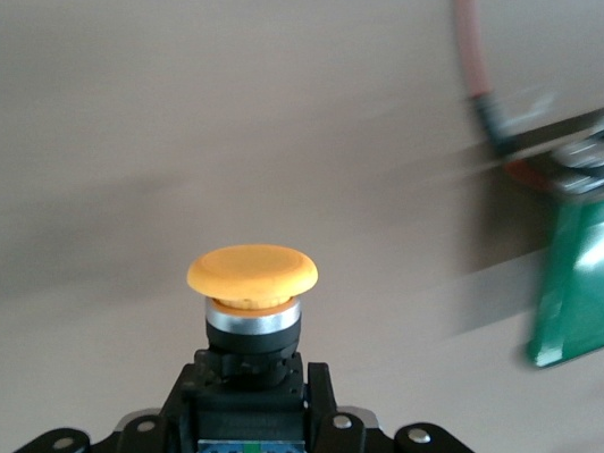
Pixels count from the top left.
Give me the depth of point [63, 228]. 23.7 centimetres
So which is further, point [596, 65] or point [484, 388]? Point [484, 388]
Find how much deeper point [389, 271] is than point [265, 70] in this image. 10.5 centimetres
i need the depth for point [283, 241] 29.0 centimetres
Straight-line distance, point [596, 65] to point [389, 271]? 19.8 centimetres
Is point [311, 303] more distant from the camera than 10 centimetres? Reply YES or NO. YES
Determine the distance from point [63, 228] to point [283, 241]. 13.1 centimetres
